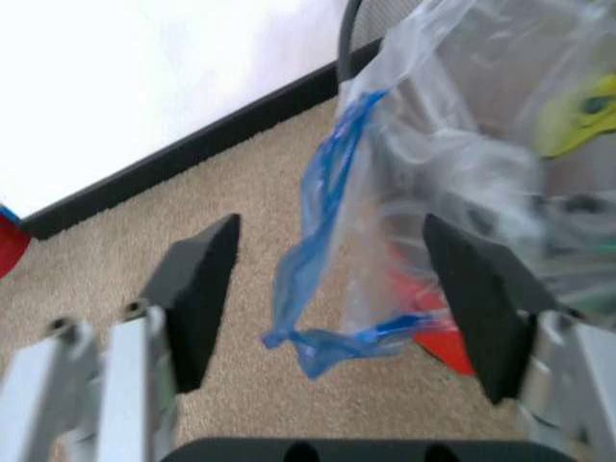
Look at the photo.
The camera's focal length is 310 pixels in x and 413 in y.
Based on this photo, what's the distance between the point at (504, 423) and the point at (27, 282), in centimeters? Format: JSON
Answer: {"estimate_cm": 75.5}
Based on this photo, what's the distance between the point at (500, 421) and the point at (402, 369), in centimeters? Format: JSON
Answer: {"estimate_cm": 10.2}
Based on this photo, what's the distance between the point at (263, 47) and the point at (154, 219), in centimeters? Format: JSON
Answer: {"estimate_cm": 28.5}
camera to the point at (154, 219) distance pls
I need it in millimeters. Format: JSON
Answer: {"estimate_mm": 537}
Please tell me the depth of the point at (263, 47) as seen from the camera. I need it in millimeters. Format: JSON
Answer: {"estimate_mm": 463}
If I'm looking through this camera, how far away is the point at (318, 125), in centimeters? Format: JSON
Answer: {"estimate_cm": 52.7}
